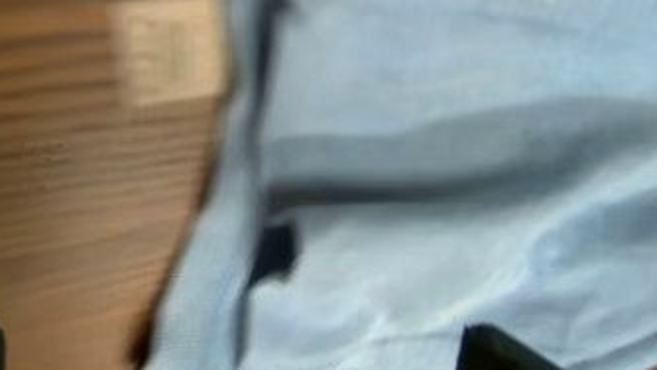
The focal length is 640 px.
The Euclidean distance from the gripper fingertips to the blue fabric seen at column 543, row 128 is 0.146 m.
